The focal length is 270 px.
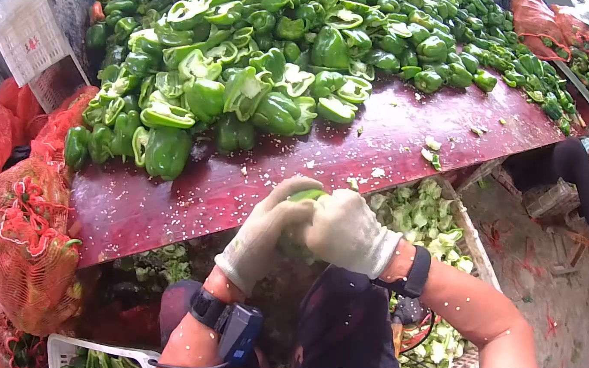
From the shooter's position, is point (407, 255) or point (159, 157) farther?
point (159, 157)

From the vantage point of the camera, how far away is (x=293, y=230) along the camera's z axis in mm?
296

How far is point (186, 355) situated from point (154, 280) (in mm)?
598

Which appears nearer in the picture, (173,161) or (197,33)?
(173,161)

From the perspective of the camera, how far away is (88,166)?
53.0cm

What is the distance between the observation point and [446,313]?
0.249 metres

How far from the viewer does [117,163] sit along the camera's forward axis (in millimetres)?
529

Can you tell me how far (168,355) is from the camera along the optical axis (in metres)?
0.246

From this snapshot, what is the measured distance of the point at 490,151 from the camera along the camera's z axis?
583 mm

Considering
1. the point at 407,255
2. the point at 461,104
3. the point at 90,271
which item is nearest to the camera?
the point at 407,255

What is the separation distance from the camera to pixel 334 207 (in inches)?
11.28

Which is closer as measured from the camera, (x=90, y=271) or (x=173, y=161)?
(x=173, y=161)

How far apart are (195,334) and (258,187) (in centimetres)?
29.9

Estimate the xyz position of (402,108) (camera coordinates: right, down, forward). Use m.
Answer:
(0.280, -0.204, 0.643)

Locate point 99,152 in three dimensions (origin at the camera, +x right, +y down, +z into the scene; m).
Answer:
(-0.455, -0.083, 0.495)

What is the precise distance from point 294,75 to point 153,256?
699 mm

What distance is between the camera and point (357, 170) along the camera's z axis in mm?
530

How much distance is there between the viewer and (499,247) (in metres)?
0.784

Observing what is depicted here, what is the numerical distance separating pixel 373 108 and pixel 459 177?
0.500 metres

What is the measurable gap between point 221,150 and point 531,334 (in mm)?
612

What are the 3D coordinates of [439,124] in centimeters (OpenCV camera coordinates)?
(38.1, -16.7, 62.1)

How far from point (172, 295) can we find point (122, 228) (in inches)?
9.10

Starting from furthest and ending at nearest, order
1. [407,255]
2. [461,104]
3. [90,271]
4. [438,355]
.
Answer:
[461,104], [90,271], [438,355], [407,255]
